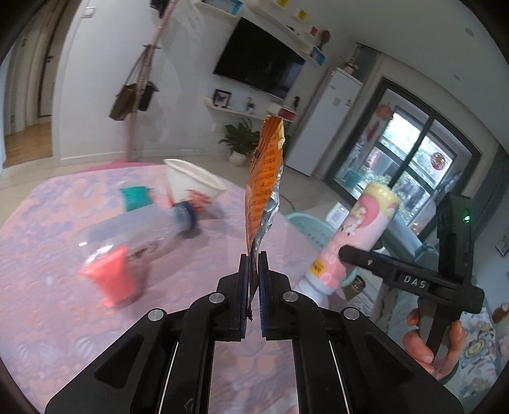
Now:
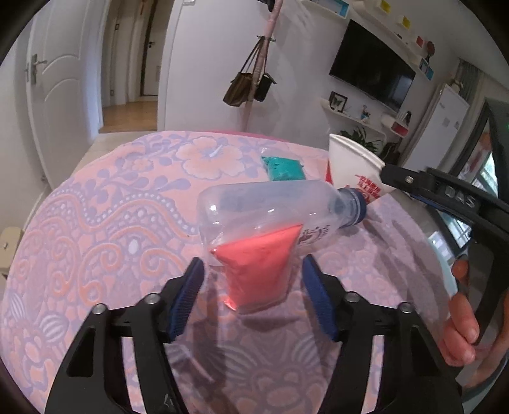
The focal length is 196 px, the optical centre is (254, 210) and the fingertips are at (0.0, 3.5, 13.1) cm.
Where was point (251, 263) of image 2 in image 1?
[102, 277]
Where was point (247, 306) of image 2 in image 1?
[118, 303]
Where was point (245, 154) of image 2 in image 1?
[109, 188]
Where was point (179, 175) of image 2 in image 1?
[66, 218]
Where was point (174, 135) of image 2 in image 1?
[59, 181]
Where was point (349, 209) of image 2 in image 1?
[179, 220]
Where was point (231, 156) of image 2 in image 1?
[99, 192]
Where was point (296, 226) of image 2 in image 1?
[122, 247]
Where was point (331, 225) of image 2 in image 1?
[163, 236]
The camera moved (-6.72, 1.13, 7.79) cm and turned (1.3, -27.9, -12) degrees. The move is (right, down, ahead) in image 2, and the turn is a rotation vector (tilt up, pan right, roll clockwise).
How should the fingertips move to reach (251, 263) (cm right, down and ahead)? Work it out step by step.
Same point in image 1: (102, 277)
Lens distortion: too large to triangulate
Depth ≈ 9.9 cm
Right of the camera = (x - centre x) × depth / focal length = (251 - 254) × 9.9 / 196 = -0.2 cm
Down from the camera = (y - centre y) × depth / focal length = (263 - 210) × 9.9 / 196 = 2.7 cm
Offset = (right, down, depth) - fingertips = (-0.2, 2.7, 9.9) - (0.0, 3.5, 13.1) = (-0.2, -0.8, -3.2) cm
Is that point where the fingertips would close? maybe
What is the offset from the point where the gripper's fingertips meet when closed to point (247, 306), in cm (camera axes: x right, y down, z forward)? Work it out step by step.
Same point in image 1: (118, 303)
Lens distortion: too large to triangulate
Depth ≈ 11.2 cm
Right of the camera ≈ -0.5 cm
Down from the camera ≈ 6.0 cm
Offset = (right, down, depth) - fingertips = (-0.5, 6.0, 11.2) - (0.0, 3.5, 13.1) = (-0.5, 2.5, -1.9) cm
Is that point where the fingertips would close? no
